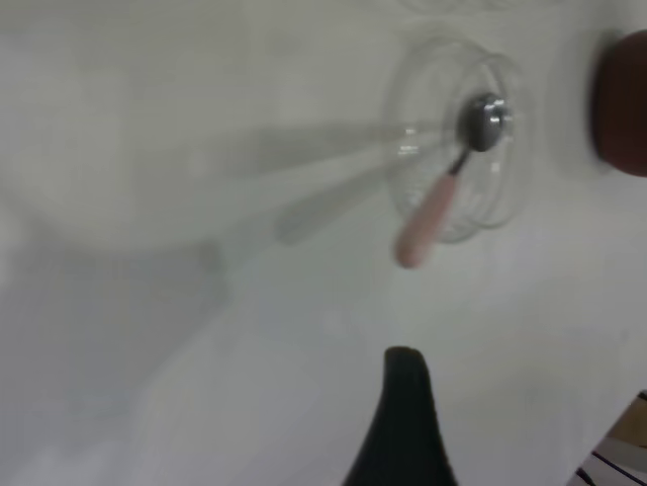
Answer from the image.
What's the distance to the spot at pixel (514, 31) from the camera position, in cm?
around 32.6 cm
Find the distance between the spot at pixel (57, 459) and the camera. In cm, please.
around 17.6 cm
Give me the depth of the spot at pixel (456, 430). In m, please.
around 0.335 m
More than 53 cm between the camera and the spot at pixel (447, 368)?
nope
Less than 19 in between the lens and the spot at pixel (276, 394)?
yep
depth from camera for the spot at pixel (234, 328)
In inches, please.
around 8.5 in
